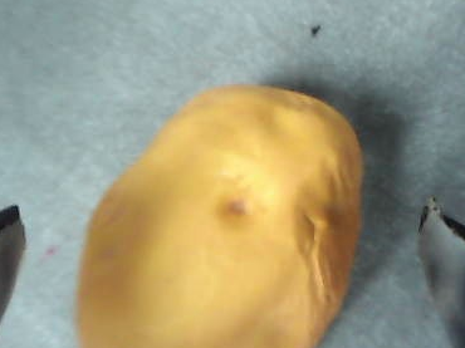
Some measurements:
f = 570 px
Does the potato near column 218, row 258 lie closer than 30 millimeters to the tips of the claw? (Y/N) Y
